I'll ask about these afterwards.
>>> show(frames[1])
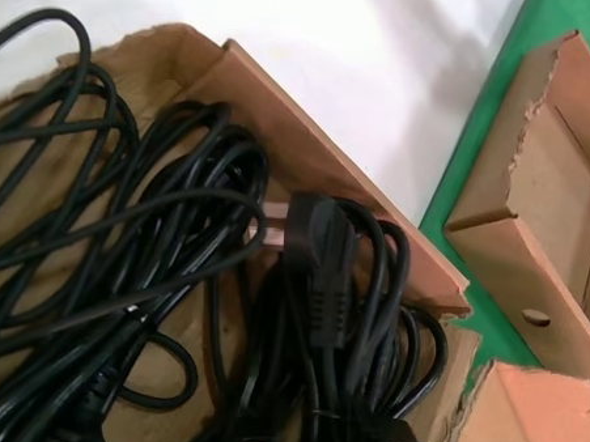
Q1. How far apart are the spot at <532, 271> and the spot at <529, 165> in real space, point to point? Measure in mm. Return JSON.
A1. {"result_mm": 157}

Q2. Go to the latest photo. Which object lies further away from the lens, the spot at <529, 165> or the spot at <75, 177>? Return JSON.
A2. {"result": "spot at <529, 165>"}

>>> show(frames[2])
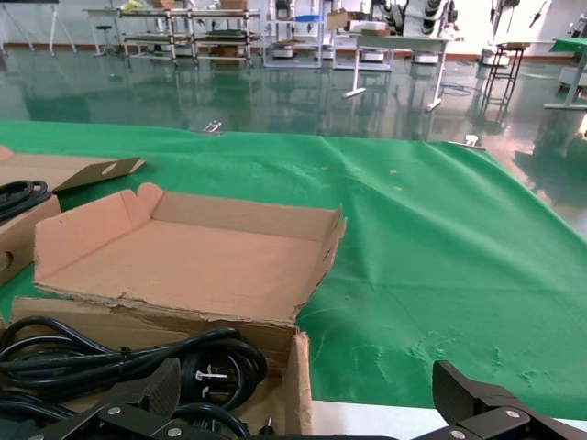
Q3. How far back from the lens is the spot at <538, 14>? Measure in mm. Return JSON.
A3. {"result_mm": 3944}

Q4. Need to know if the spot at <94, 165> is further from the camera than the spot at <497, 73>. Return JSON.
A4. {"result": false}

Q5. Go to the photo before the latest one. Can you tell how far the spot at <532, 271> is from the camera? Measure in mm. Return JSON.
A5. {"result_mm": 317}

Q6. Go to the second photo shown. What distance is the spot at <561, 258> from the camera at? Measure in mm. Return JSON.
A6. {"result_mm": 396}

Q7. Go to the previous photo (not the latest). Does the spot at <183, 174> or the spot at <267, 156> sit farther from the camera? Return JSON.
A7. {"result": "spot at <267, 156>"}

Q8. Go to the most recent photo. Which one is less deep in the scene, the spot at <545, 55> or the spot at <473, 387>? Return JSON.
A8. {"result": "spot at <473, 387>"}

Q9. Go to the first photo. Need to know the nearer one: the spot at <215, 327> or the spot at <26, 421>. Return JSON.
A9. {"result": "spot at <26, 421>"}

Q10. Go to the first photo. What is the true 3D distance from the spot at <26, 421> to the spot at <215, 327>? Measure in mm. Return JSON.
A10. {"result_mm": 89}

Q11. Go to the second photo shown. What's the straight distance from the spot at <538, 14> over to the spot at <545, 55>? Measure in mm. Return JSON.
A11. {"result_mm": 771}

